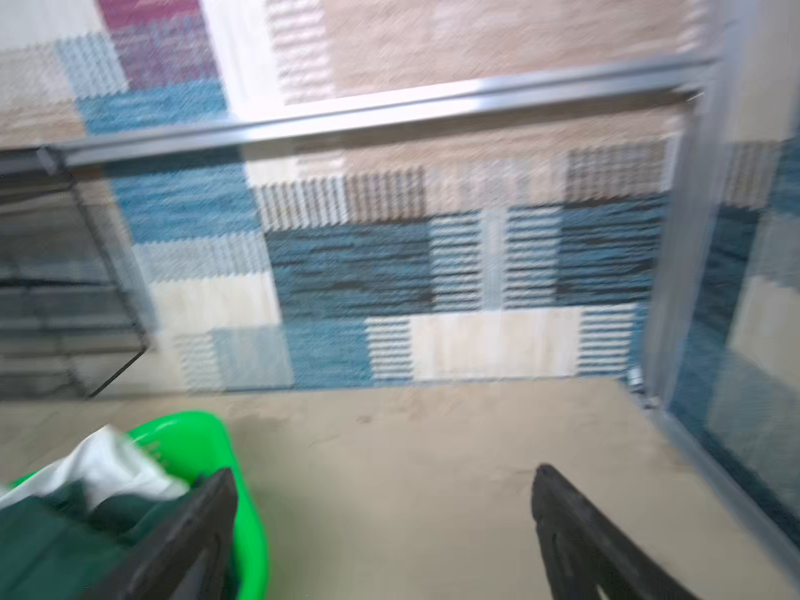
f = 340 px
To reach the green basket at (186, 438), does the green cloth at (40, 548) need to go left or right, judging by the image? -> right
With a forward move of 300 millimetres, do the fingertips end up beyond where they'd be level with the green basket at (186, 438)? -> Yes
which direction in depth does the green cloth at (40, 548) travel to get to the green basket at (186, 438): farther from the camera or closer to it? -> farther
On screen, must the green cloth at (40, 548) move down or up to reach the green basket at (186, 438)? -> up
